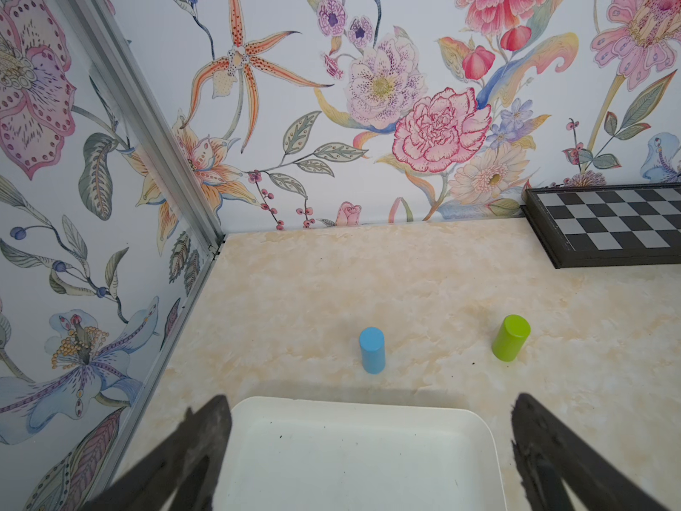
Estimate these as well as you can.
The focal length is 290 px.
If the small blue cylinder @ column 373, row 343 tows the green cylinder @ column 515, row 331 behind it, which way is the pair heading in the image, left or right?
Left.
In this frame rotated by 180 degrees, is the small blue cylinder @ column 373, row 343 to the right or left of the green cylinder @ column 515, row 331?
Right.
